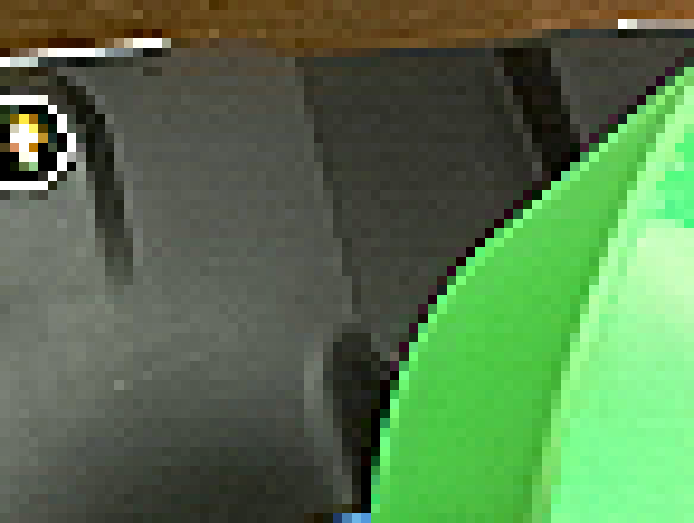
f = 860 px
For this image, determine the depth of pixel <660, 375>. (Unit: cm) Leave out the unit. 18.7
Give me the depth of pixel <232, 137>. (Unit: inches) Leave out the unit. 19.6
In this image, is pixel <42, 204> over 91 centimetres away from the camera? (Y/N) N
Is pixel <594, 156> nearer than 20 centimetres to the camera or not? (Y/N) Y
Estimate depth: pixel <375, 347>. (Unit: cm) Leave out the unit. 49.4
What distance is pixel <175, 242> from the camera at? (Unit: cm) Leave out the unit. 46.8
